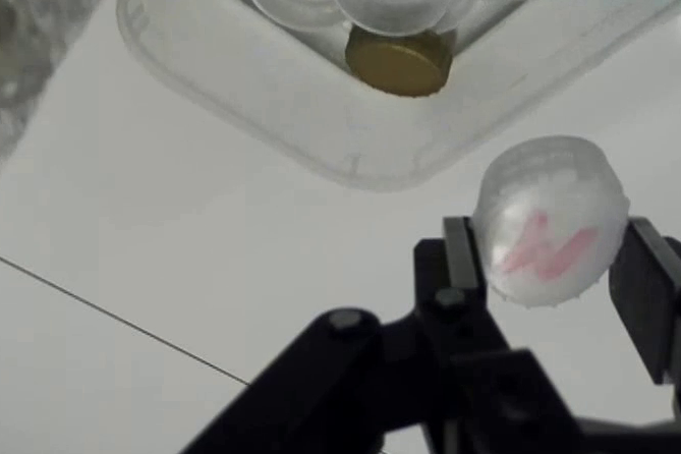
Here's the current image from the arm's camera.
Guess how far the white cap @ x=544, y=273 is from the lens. around 16 cm
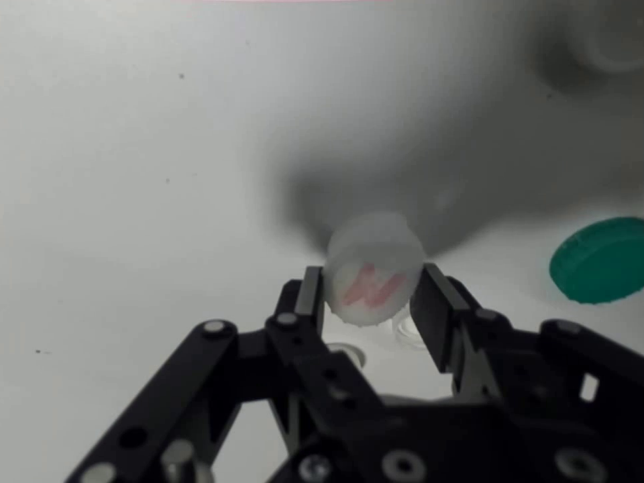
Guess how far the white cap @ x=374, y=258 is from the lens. around 16 cm
